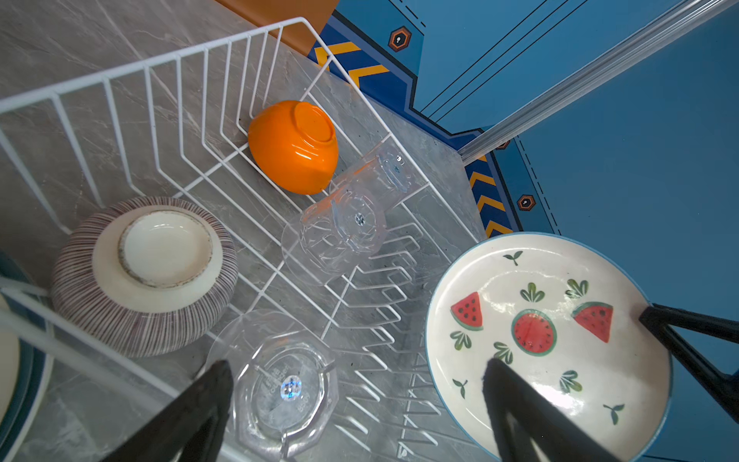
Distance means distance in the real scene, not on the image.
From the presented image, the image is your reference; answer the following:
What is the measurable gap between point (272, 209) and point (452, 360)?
25.2cm

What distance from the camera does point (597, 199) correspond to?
617mm

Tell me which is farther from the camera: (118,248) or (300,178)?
(300,178)

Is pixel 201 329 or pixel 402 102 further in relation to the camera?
pixel 402 102

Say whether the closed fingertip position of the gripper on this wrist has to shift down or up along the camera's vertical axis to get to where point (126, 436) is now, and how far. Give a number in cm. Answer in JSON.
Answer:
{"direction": "down", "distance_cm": 8.8}

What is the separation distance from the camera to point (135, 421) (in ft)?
0.615

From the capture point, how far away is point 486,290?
0.271 meters

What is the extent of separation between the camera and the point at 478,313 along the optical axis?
27.0 cm

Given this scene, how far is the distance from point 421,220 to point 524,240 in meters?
0.276

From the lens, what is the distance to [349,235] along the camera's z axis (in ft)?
0.776

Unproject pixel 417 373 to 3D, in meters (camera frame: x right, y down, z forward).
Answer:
(0.084, 0.201, 0.378)

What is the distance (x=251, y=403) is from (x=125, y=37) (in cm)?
36.5

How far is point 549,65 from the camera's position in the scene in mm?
617

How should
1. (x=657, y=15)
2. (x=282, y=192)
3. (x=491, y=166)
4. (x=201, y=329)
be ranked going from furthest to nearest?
1. (x=491, y=166)
2. (x=657, y=15)
3. (x=282, y=192)
4. (x=201, y=329)

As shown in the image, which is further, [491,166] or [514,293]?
[491,166]

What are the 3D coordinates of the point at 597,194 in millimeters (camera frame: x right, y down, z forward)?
(569, -72, 618)

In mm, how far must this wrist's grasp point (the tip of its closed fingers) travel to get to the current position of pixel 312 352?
93

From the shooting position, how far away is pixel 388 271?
416 millimetres

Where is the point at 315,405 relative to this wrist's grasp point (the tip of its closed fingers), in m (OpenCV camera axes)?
(-0.028, 0.056, 0.072)

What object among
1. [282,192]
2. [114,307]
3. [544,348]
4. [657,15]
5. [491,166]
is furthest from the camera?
[491,166]

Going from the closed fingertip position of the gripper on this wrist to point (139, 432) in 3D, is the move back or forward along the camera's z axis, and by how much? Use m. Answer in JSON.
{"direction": "back", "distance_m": 0.031}

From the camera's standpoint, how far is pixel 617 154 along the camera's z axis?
59.9cm

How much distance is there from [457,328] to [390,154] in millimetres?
203

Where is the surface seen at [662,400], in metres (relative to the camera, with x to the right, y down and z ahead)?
(0.260, 0.140, 0.222)

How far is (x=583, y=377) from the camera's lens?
244 millimetres

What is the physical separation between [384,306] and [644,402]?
0.267 m

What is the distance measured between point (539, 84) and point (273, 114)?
715 mm
